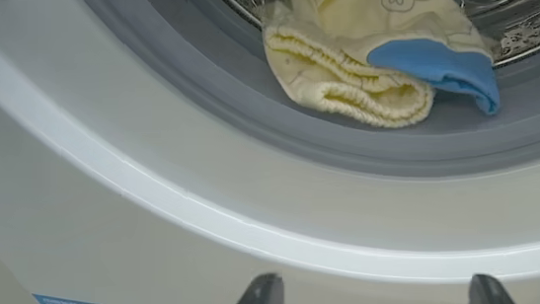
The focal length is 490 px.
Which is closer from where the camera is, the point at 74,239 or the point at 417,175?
the point at 417,175

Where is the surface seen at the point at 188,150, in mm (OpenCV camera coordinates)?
(-46, 0, 299)

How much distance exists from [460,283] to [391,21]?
0.596 feet

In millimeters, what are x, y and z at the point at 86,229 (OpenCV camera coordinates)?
(-118, 52, 343)

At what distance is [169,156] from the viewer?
1.001 ft

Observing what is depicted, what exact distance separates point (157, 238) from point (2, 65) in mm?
126

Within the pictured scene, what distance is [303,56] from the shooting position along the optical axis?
0.293m

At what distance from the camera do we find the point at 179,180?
315mm

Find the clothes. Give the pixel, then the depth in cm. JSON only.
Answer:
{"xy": [377, 41], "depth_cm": 29.0}

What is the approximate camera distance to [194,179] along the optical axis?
12.28 inches

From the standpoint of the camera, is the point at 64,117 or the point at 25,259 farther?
the point at 25,259

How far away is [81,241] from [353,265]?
185mm

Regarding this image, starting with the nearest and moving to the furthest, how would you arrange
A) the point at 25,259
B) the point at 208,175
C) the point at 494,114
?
the point at 494,114 < the point at 208,175 < the point at 25,259

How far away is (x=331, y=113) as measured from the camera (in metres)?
0.270

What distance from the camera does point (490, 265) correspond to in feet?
0.913

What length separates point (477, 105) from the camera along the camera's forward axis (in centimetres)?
25.1

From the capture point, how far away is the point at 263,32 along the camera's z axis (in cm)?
31.1

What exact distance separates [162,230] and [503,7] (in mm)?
429

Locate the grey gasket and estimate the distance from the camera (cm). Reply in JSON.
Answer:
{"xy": [397, 153], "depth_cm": 26.0}
